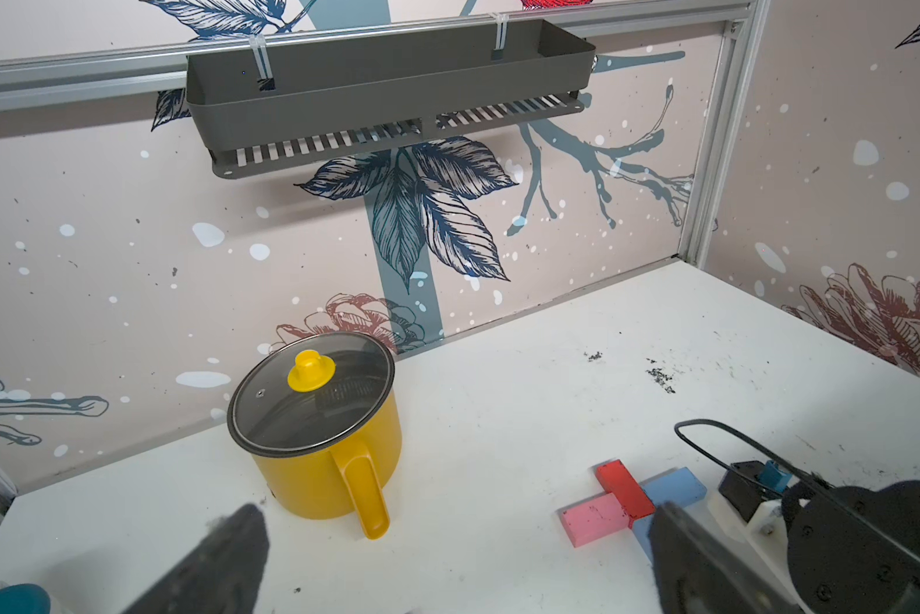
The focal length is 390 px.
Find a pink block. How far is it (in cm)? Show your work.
Pixel: (599, 517)
Edges: (565, 530), (623, 507)
Apparent size = sqrt((623 - 565)**2 + (530 - 507)**2) = 62 px
Real size ~ 6.4 cm
Distance = focal length * real size / apparent size = 390 * 6.4 / 62 = 40.3 cm
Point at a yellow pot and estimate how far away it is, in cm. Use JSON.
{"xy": [312, 408], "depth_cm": 38.6}
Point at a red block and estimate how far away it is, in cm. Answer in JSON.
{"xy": [614, 476], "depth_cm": 42.3}
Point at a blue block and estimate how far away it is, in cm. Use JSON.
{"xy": [676, 488], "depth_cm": 40.6}
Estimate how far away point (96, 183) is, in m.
0.430
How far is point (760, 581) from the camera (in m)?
0.070
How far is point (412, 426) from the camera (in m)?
0.521
